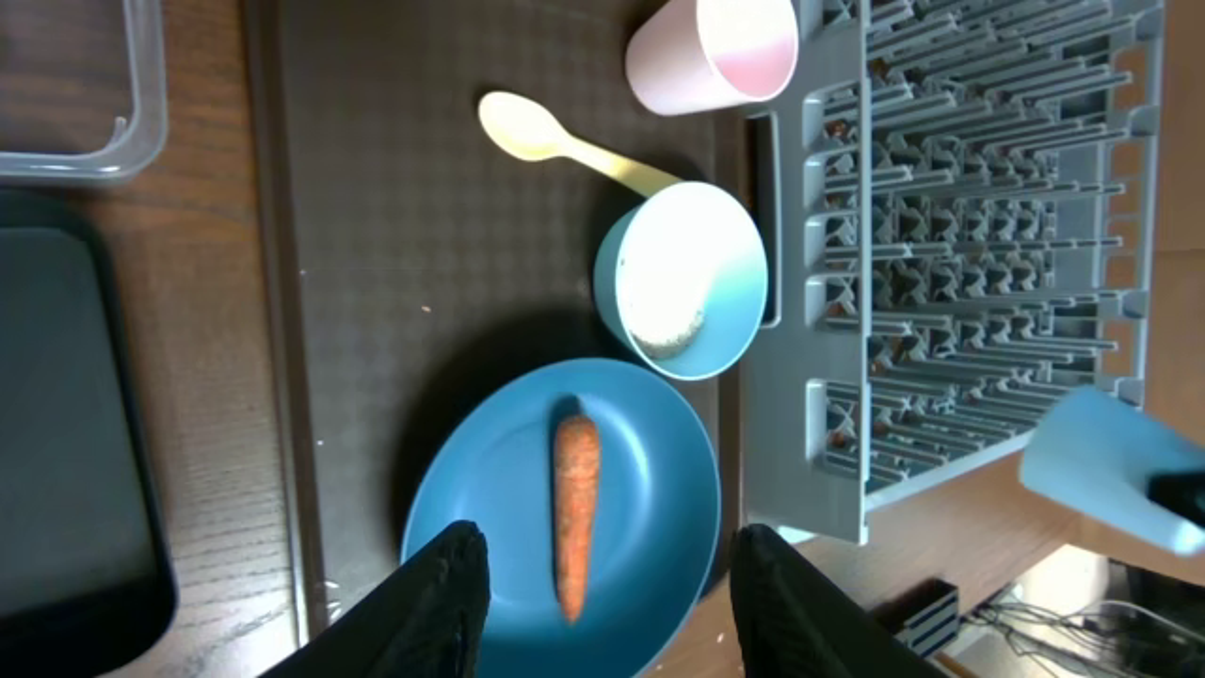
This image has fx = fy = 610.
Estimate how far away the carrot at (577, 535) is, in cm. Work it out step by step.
Actual size ≈ 12.9 cm
Edges: (577, 417), (577, 618)
Size in the image = 618 - 417 = 201 px
Distance = focal length · actual size / size in the image = 610 · 12.9 / 201 = 39.1 cm
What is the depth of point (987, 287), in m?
0.63
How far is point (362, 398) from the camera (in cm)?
31.6
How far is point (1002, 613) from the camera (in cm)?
236.7
